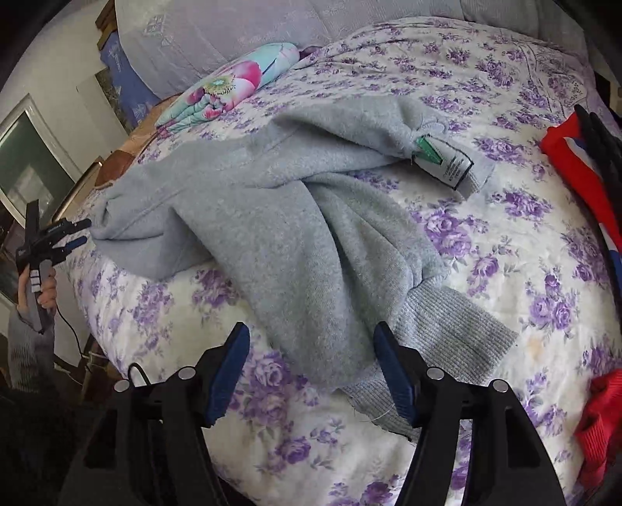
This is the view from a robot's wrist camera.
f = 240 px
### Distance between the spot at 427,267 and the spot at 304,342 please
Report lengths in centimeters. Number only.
8.9

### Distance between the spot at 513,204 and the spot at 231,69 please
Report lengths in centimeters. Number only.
74.4

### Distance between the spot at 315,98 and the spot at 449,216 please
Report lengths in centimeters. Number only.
40.4

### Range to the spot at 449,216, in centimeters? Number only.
17.0

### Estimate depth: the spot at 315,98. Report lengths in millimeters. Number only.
410

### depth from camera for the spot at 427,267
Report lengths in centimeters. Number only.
14.0

